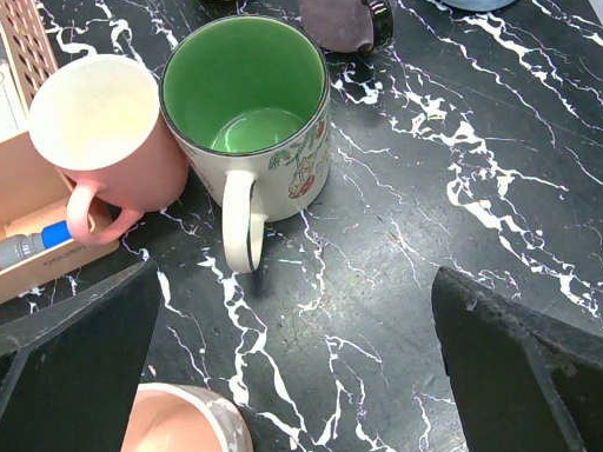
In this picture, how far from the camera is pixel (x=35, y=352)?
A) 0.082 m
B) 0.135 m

A

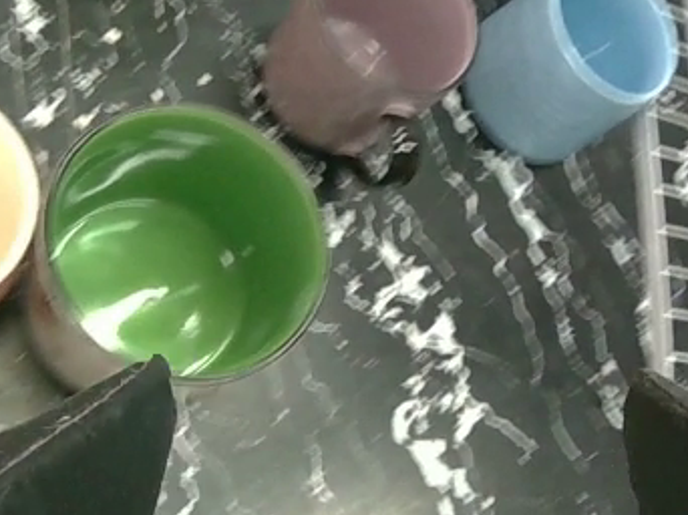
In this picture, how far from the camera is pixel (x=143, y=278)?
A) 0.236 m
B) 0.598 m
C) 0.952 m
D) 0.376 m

D

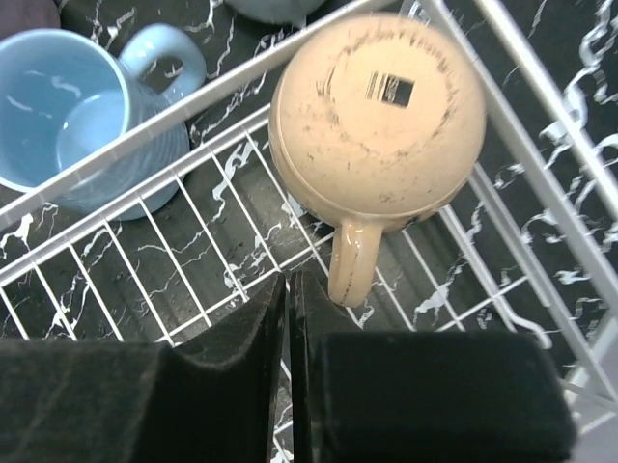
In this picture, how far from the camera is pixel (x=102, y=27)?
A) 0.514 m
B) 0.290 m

B

